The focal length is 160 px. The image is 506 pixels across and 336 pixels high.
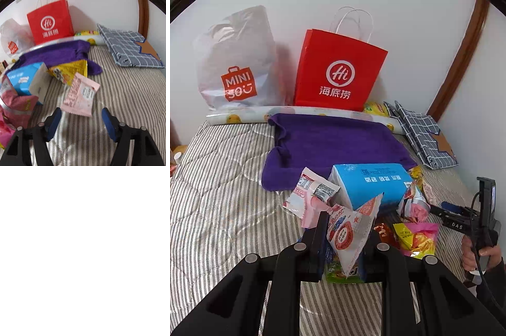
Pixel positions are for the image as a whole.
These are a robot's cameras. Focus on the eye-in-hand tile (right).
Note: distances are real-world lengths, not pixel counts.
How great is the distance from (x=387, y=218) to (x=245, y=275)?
0.267 meters

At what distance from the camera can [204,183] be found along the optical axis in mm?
219

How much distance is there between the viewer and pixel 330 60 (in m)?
0.368

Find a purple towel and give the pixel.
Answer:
(335, 145)

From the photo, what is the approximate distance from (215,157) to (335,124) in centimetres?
32.8

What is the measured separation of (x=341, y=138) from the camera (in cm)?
42.3

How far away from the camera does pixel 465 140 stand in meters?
0.568

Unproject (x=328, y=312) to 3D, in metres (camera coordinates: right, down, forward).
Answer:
(-0.014, 0.183, 0.140)

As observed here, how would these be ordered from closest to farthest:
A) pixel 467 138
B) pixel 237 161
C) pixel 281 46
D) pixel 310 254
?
pixel 310 254, pixel 237 161, pixel 281 46, pixel 467 138

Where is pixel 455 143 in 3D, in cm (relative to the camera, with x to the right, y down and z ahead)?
(57.9, -13.0, 62.6)

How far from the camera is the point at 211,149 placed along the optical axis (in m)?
0.278

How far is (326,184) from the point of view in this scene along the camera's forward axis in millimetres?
241

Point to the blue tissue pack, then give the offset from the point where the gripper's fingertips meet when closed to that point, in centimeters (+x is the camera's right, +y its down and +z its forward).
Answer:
(369,181), offset (4.7, -2.1, 11.8)

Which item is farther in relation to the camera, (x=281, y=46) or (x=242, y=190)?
(x=281, y=46)

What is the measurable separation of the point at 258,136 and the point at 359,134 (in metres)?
0.277

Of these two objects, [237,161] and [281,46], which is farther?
[281,46]

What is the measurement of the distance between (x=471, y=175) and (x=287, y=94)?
830 mm

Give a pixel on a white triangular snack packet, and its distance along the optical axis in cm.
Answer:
(351, 230), 8.5 cm

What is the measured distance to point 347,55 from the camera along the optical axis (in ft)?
1.198

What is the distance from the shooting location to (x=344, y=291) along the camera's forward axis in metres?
0.166
